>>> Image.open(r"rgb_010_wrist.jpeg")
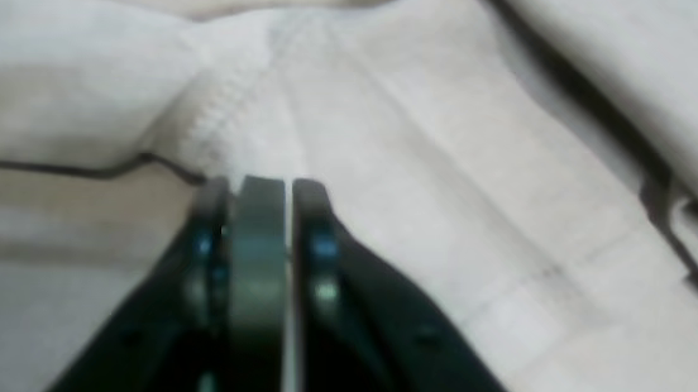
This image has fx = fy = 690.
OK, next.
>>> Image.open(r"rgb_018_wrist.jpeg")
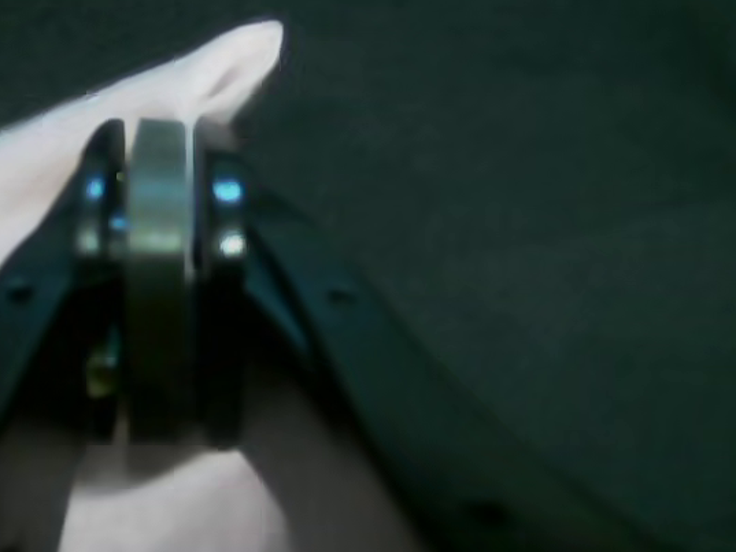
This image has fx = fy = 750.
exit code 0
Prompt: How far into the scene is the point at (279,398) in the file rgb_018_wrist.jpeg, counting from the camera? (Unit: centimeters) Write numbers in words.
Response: Nine centimetres.

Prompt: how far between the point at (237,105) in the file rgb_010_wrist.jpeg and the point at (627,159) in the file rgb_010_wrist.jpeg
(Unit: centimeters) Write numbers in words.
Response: Eight centimetres.

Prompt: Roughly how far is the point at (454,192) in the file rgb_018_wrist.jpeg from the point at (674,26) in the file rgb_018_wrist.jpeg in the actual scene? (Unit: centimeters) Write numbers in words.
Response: Nine centimetres.

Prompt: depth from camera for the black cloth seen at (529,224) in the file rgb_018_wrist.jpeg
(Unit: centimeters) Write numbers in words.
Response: Twenty-five centimetres.

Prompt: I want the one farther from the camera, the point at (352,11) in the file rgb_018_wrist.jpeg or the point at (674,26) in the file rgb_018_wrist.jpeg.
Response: The point at (674,26) in the file rgb_018_wrist.jpeg.

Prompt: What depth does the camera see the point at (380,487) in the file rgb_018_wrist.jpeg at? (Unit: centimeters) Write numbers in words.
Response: Six centimetres.

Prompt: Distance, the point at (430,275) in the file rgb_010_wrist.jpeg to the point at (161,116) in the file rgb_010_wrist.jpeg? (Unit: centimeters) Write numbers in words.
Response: Six centimetres.

